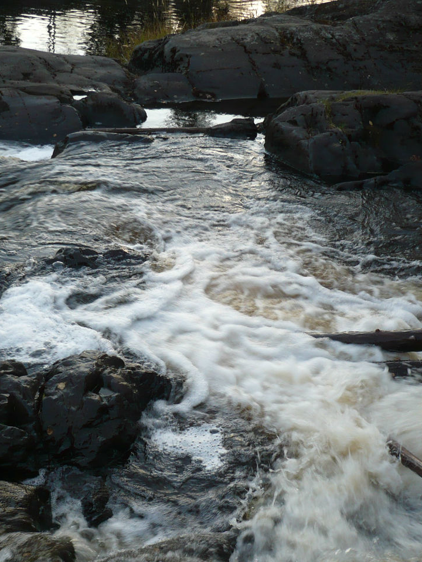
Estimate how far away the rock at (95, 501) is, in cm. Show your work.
Opposite edges: (89, 490), (104, 521)
Actual span ≈ 22.1 cm
Apparent span = √((104 − 89)² + (521 − 490)²) = 34 px
Focal length ≈ 560 px
Distance = focal length × actual span / apparent span = 560 × 22.1 / 34 = 364.0 cm
